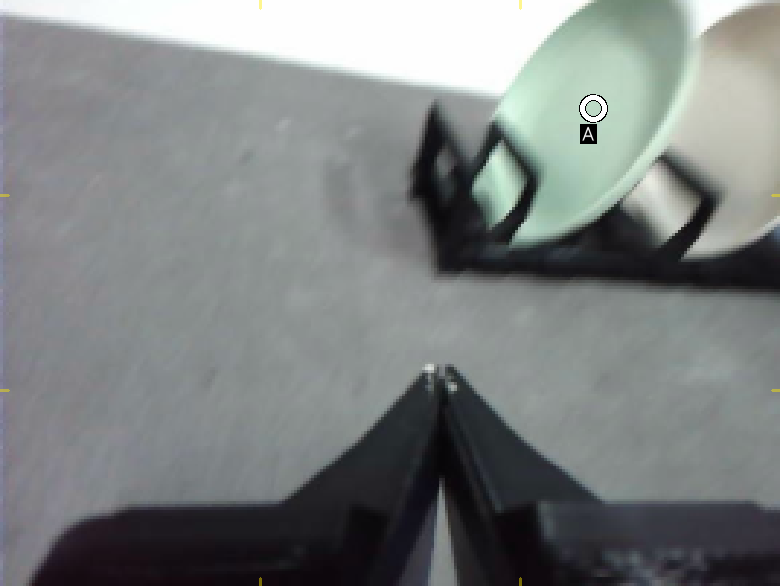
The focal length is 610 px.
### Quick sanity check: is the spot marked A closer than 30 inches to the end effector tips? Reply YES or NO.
YES.

